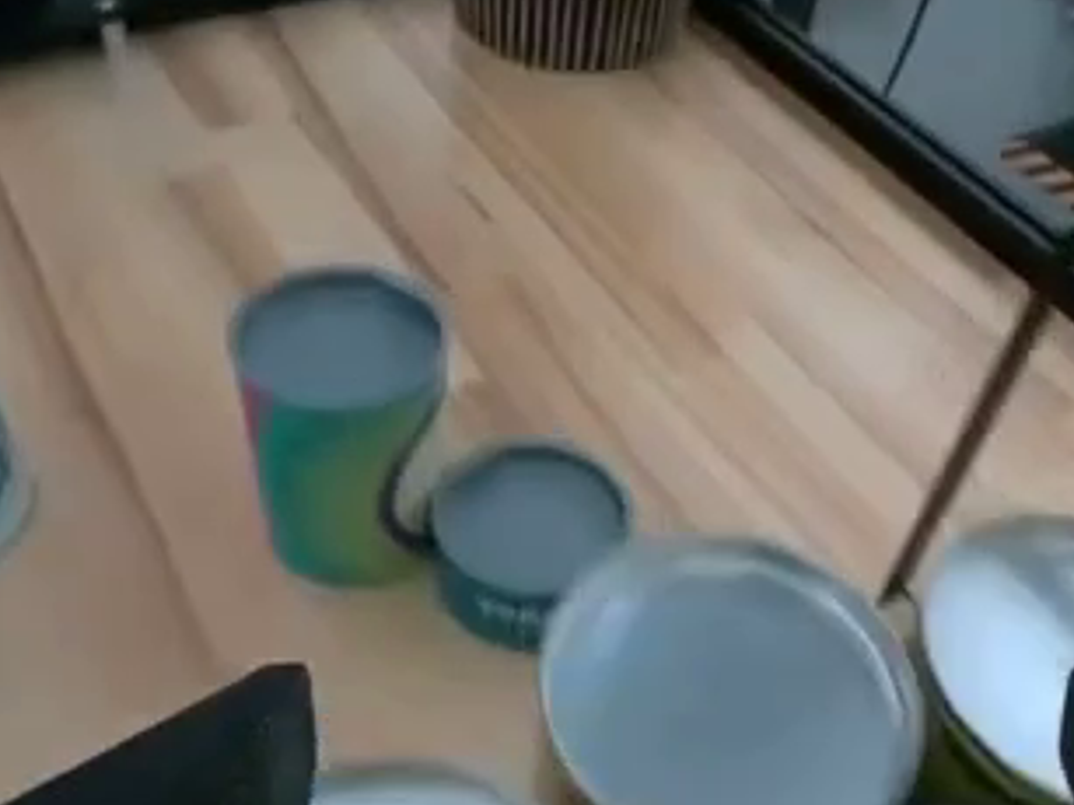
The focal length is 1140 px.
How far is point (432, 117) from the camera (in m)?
0.57
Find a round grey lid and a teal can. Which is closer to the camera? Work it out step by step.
Round grey lid: at (1054, 596), depth ≈ 22.3 cm
Teal can: at (341, 330), depth ≈ 35.0 cm
Depths: 22.3 < 35.0
Closer: round grey lid
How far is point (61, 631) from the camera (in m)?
0.36
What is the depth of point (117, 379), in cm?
43.0
